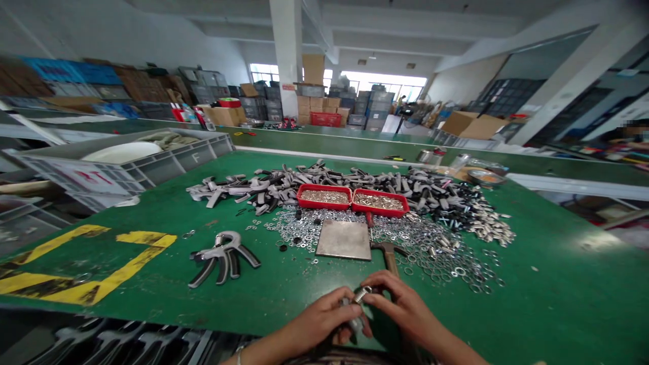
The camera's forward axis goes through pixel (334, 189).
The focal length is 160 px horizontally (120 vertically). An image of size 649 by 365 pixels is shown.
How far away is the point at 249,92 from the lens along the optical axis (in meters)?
3.806

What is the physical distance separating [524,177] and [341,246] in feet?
4.565

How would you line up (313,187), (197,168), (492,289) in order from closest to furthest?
(492,289), (313,187), (197,168)

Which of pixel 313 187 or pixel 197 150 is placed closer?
pixel 313 187

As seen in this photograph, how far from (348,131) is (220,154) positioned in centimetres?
363.4

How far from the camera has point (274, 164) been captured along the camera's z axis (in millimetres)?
901

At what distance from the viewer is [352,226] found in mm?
519

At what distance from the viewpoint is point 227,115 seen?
1.522 m

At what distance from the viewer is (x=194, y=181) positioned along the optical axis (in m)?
0.697

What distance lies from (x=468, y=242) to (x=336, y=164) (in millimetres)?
794

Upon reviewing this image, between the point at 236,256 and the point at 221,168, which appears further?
the point at 221,168

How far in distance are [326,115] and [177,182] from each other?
11.589ft

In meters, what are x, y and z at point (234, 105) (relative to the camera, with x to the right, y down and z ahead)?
(-0.956, -1.069, 1.509)

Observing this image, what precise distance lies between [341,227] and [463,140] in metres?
1.802

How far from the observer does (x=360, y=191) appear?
650mm

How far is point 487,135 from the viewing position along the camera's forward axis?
153.4cm

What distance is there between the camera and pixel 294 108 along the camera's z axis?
3795 mm

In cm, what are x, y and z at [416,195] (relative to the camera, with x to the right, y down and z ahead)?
(37.1, 3.9, 71.3)

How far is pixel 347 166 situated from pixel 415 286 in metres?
0.801

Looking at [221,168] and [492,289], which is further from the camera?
[221,168]

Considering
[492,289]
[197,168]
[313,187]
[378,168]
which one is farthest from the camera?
[378,168]

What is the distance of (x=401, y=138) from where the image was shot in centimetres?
247.9

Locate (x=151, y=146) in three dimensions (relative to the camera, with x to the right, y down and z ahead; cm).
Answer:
(-85.6, -26.6, 73.8)
